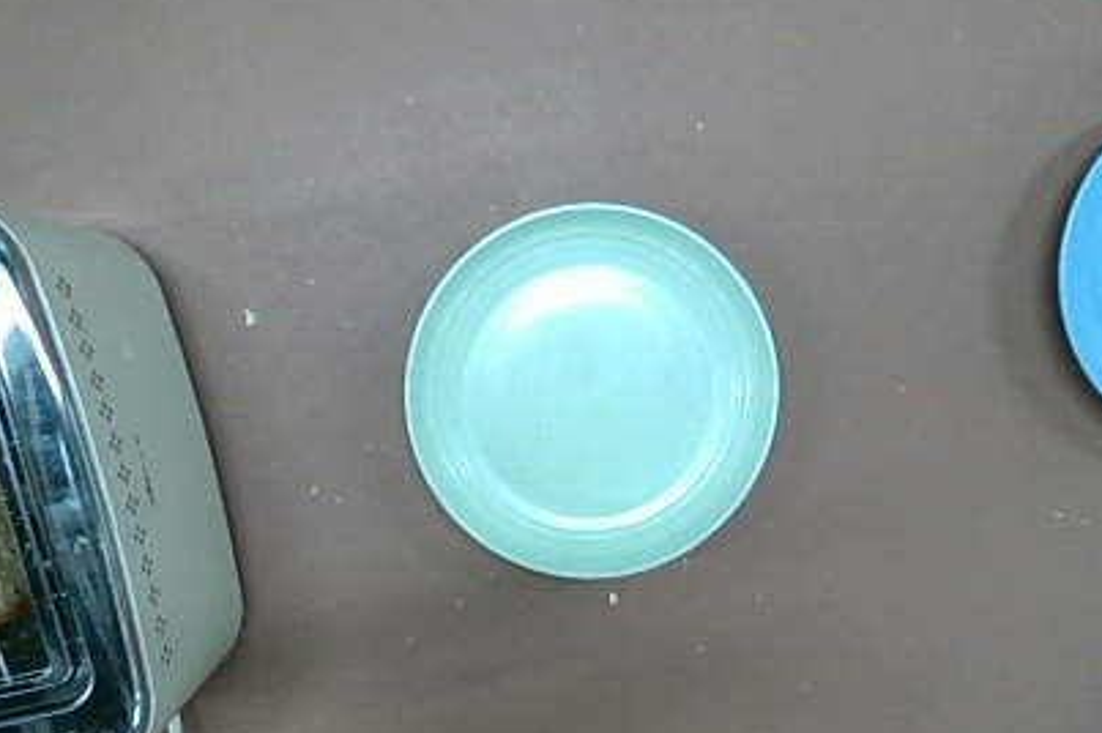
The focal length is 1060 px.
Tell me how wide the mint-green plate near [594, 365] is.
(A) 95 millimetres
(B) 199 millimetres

B

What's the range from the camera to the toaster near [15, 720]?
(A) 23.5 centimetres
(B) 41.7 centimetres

B

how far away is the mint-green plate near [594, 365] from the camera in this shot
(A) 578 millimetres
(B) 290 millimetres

A

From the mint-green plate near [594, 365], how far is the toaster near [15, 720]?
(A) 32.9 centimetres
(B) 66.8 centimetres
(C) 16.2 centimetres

A

